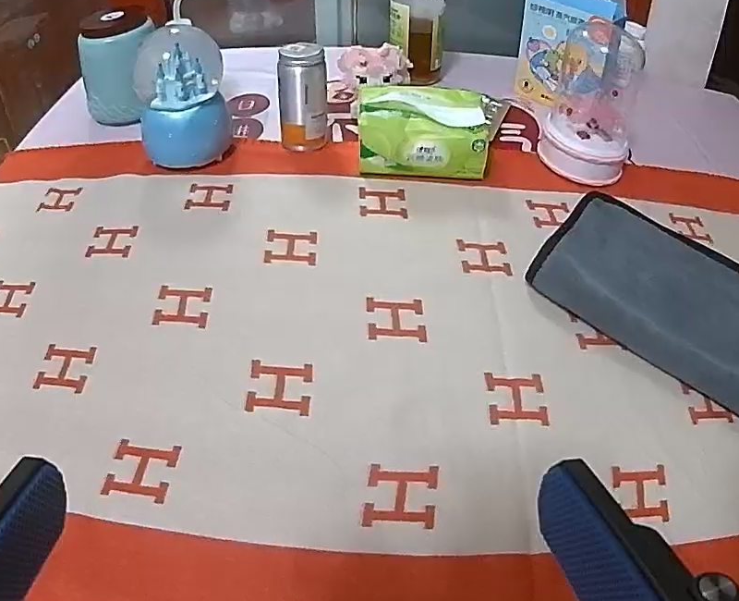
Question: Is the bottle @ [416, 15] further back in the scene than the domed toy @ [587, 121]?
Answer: yes

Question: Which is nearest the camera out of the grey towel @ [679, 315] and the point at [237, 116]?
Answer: the grey towel @ [679, 315]

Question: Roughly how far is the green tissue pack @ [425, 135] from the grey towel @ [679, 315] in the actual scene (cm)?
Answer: around 30 cm

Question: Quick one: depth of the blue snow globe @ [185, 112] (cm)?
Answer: around 55 cm

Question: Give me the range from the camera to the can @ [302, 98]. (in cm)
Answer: around 58 cm

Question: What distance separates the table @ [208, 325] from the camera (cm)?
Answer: around 44 cm

